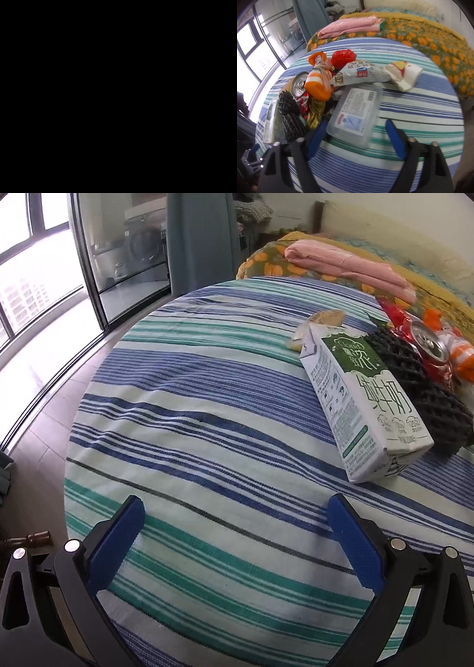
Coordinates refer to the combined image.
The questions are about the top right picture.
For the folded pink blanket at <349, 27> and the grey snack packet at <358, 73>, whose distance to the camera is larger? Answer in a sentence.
When the folded pink blanket at <349, 27> and the grey snack packet at <358, 73> are compared by camera distance, the farther is the folded pink blanket.
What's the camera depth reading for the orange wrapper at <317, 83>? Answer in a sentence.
The orange wrapper at <317, 83> appears at a camera distance of 0.110 meters.
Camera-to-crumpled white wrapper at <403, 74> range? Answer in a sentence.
The depth at the crumpled white wrapper at <403, 74> is 0.162 meters.
